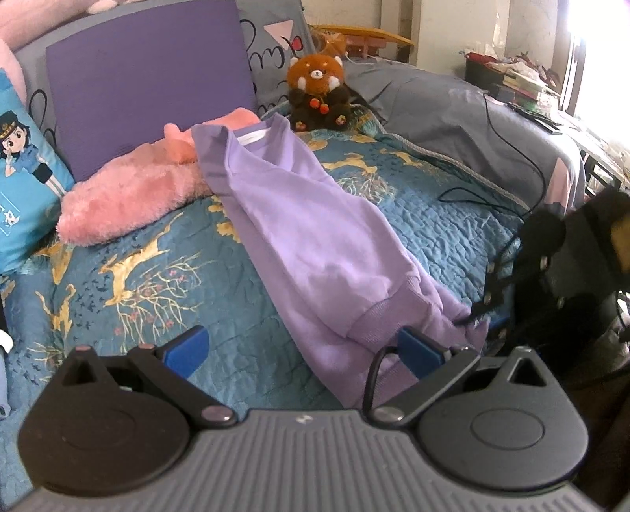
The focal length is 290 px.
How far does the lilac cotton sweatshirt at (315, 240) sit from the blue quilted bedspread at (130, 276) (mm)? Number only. 241
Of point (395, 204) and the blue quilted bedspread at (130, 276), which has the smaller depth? blue quilted bedspread at (130, 276)
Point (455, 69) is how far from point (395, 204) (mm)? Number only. 792
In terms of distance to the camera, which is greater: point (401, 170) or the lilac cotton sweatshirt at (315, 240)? point (401, 170)
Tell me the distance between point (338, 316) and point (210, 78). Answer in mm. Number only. 624
